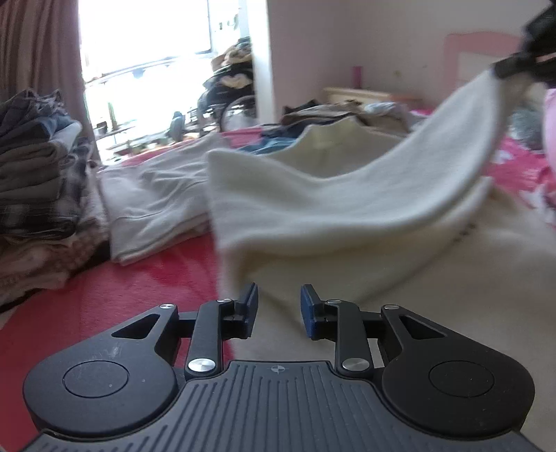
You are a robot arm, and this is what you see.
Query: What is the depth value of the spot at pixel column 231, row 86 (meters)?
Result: 1.8
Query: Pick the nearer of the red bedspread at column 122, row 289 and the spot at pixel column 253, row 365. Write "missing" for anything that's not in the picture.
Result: spot at pixel column 253, row 365
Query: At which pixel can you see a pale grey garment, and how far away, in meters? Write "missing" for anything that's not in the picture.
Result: column 156, row 198, 0.4 m
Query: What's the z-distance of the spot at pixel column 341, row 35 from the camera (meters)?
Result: 1.5
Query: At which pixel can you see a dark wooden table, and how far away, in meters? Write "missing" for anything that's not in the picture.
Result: missing
